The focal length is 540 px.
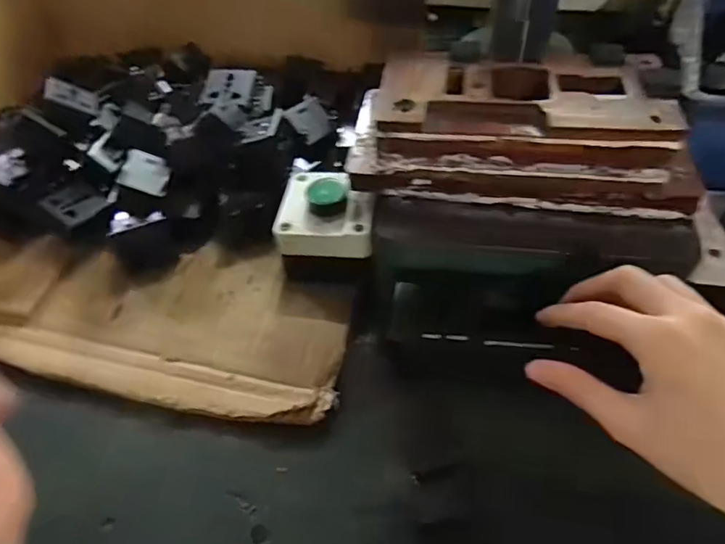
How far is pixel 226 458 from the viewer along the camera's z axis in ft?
1.035

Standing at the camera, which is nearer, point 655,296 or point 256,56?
point 655,296

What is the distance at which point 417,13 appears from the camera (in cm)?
47.1

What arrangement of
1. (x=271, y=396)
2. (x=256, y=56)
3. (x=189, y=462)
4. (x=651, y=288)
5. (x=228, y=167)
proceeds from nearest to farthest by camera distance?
(x=651, y=288) < (x=189, y=462) < (x=271, y=396) < (x=228, y=167) < (x=256, y=56)

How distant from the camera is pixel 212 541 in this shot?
0.942 feet

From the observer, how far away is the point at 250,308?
387 millimetres

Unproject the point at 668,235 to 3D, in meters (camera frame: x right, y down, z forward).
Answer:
(0.183, -0.022, 0.333)

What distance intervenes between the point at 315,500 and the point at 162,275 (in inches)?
8.15

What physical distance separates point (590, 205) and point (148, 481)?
1.025ft

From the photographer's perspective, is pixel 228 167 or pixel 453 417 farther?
pixel 228 167

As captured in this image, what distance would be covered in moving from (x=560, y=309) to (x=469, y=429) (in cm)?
8.7

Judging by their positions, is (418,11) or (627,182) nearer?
(627,182)

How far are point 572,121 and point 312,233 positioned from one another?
0.174 metres

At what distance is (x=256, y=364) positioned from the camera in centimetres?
35.6

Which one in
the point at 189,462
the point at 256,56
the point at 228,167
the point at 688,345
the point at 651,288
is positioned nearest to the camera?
the point at 688,345

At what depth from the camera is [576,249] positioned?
32.5cm

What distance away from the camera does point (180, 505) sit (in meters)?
0.295

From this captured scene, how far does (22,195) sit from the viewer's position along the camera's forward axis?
40.4 cm

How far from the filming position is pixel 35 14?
20.88 inches

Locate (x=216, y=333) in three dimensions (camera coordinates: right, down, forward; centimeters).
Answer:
(-10.3, 4.3, 37.3)

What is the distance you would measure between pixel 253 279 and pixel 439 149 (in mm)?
168

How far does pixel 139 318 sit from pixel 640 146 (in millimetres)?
345

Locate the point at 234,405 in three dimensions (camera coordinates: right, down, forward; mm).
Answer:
(-82, 85, 338)
